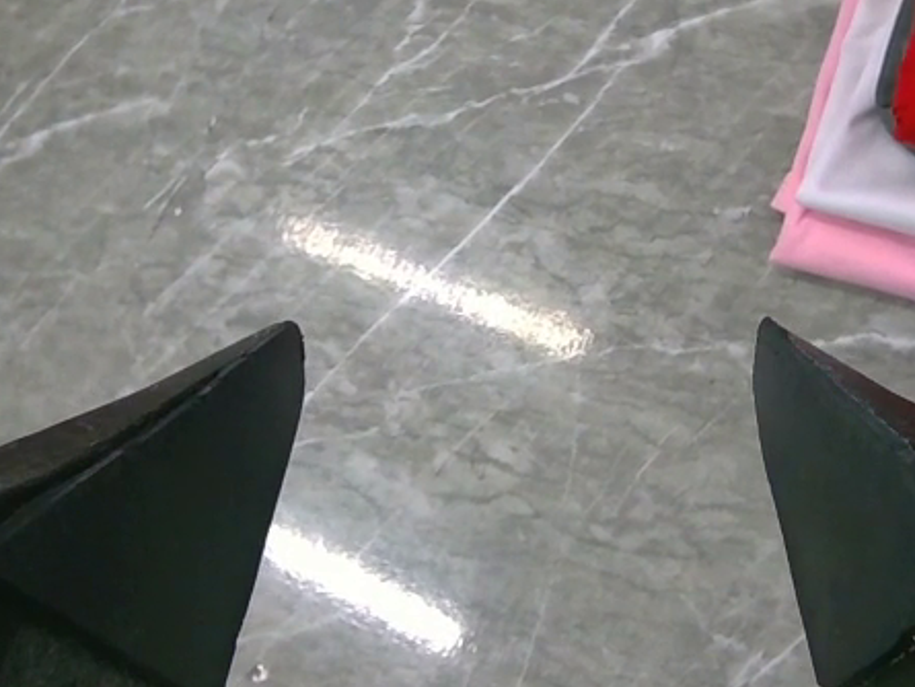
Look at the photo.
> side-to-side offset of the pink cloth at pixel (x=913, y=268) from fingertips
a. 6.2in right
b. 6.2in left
a
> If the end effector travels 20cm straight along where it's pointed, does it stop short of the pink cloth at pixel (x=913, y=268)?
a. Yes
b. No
b
